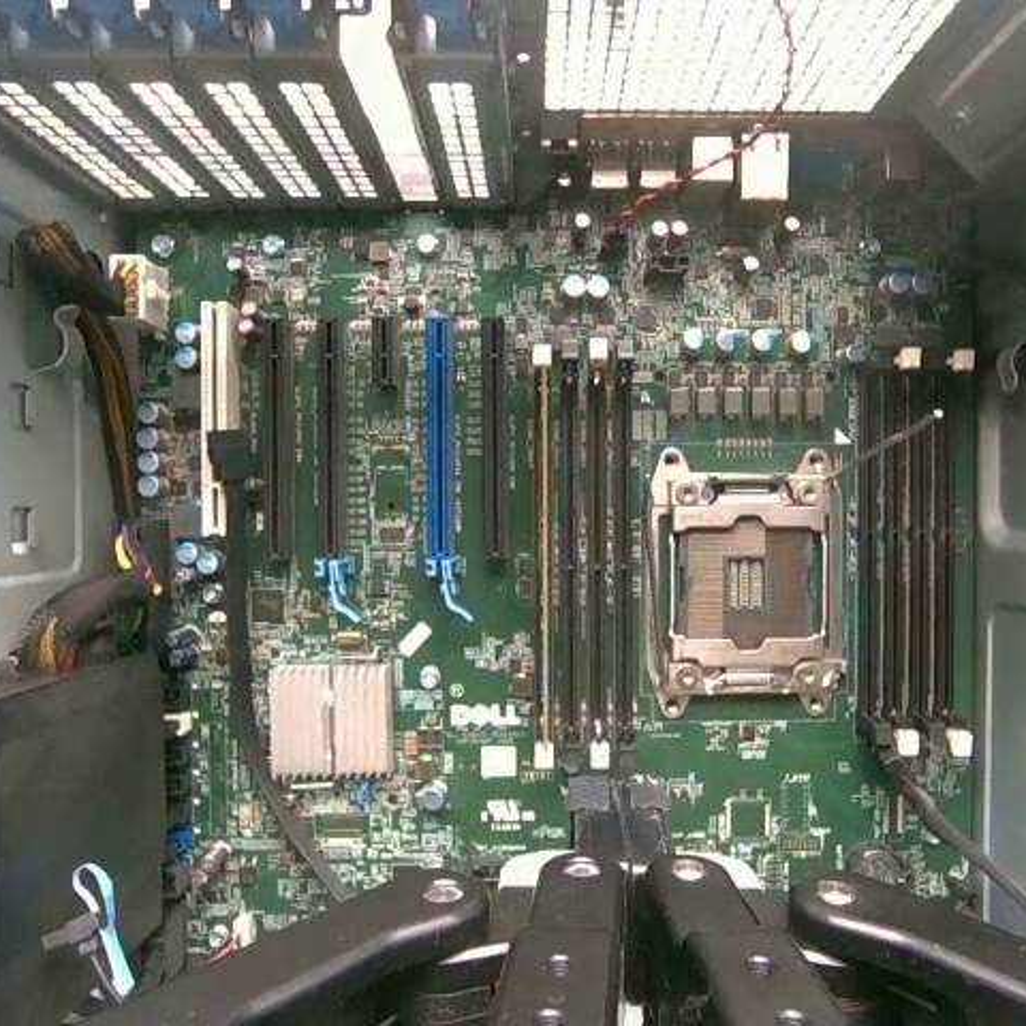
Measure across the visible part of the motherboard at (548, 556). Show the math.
Real size ~ 30.9 cm
Endpoints: (176, 584), (969, 525)
Size in the image = sqrt((969 - 176)**2 + (584 - 525)**2) = 795 px
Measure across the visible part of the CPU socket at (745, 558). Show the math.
Real size ~ 8.5 cm
Endpoints: (745, 473), (745, 695)
Size in the image = 695 - 473 = 222 px
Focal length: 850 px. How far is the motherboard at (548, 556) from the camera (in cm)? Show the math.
Distance from the camera = focal length * real size / size in the image = 850 * 30.9 / 795 = 33.0 cm
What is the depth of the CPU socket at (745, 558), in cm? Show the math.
Distance from the camera = focal length * real size / size in the image = 850 * 8.5 / 222 = 32.5 cm
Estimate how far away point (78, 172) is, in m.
0.282
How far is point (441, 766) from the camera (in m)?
0.325
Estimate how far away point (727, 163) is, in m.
0.298
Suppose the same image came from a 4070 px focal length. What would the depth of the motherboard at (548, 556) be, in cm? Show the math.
Distance from the camera = focal length * real size / size in the image = 4070 * 30.9 / 795 = 158.2 cm
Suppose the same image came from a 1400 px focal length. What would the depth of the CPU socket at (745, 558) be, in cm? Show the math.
Distance from the camera = focal length * real size / size in the image = 1400 * 8.5 / 222 = 53.6 cm
